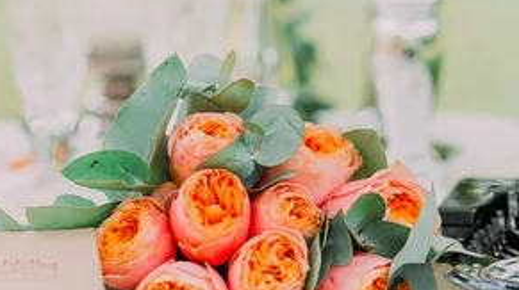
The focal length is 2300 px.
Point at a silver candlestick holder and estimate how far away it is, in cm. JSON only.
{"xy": [407, 25], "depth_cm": 201.7}
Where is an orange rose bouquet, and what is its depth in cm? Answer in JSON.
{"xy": [239, 230], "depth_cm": 150.9}
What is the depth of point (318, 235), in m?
1.521
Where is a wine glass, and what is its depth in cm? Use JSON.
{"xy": [47, 45], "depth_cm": 197.4}
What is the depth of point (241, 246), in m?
1.512
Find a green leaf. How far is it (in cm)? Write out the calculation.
Pixel: (148, 111)
Opposite edges: (123, 150), (179, 59)
Size in the image = √((179 − 123)² + (150 − 59)²) = 107 px
Physical size ≈ 7.2 cm
Depth = focal length × physical size / size in the image = 2300 × 7.2 / 107 = 154.8 cm
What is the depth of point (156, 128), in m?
1.556
